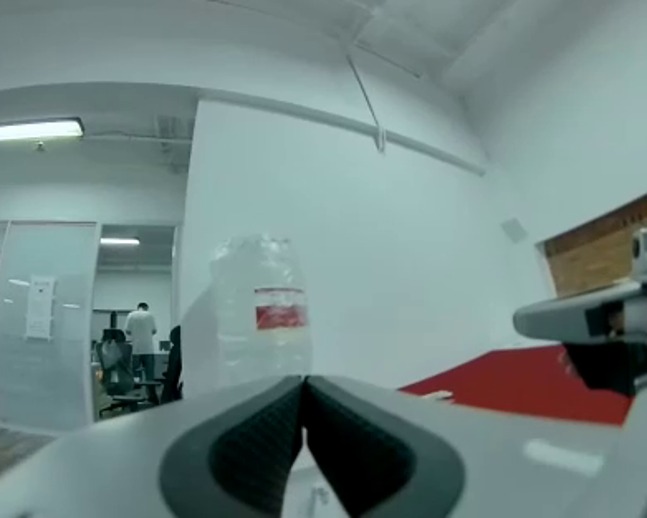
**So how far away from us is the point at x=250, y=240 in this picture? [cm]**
61.4 cm

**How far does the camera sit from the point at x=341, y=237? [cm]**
108.8 cm

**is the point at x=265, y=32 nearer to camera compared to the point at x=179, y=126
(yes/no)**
yes

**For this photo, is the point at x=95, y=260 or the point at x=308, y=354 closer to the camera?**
the point at x=308, y=354

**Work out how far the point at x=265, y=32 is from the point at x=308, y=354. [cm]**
191.7 cm

